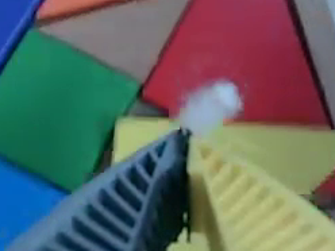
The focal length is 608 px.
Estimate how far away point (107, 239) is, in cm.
9.3
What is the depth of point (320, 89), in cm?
17.8
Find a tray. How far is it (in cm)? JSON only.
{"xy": [324, 8], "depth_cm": 18.3}
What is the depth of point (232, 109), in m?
0.174
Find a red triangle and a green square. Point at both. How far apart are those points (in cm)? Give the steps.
Red triangle: at (236, 30), depth ≈ 17.8 cm
Green square: at (54, 104), depth ≈ 16.8 cm
Difference in the image plane ≈ 5.4 cm
Depth difference = 17.8 − 16.8 = 1.0 cm
Total distance = √(difference in the image plane² + depth difference²) = √(5.4² + 1.0²) = 5.5 cm
